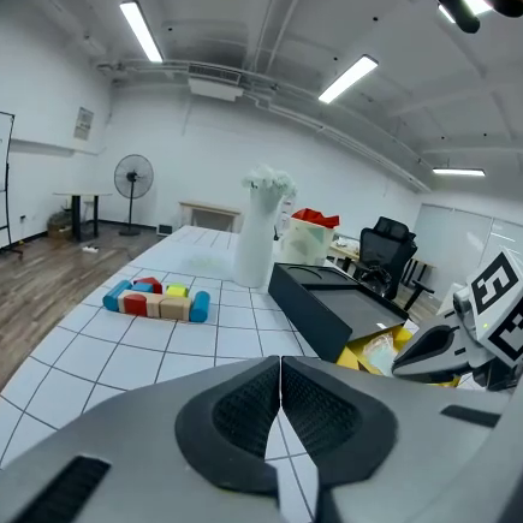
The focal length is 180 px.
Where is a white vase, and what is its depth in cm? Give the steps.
Position in the image: (255, 241)
Opposite edges: (239, 235), (271, 239)
Apparent span = √((271 - 239)² + (239 - 235)²) = 32 px
Actual span ≈ 7.9 cm
Depth = focal length × actual span / apparent span = 180 × 7.9 / 32 = 44.4 cm
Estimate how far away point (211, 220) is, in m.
3.32
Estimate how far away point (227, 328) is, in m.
0.29
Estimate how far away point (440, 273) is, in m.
3.68
